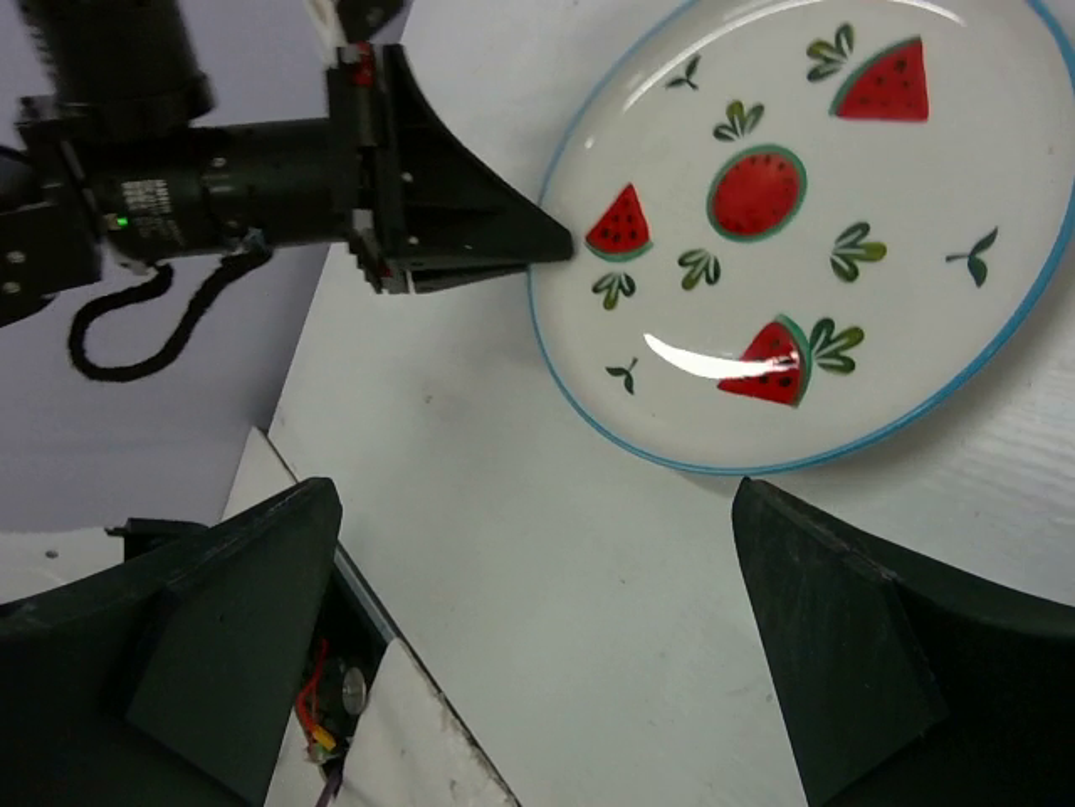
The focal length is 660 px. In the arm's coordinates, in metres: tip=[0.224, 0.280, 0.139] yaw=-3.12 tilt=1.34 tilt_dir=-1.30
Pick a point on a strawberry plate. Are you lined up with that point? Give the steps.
Strawberry plate: pixel (812, 194)
Going straight down, the gripper lands at: (819, 554)
Offset right in the picture: about 0.023 m
Offset up in the picture: about 0.140 m
Picture right, in the arm's axes = (cos(yaw), sin(yaw)) = (cos(-3.12), sin(-3.12)) = (-1.000, -0.022)
Picture up, in the arm's axes = (-sin(yaw), cos(yaw)) = (0.022, -1.000)
Move = offset right * picture right + offset up * picture up = 0.023 * (-1.000, -0.022) + 0.140 * (0.022, -1.000) = (-0.020, -0.141) m
New position = tip + move = (0.224, 0.280) + (-0.020, -0.141) = (0.204, 0.139) m
Length of the move = sqrt((-0.020)^2 + (-0.141)^2) = 0.142 m
Lined up (within 0.02 m)? 0.142 >= 0.02, so no
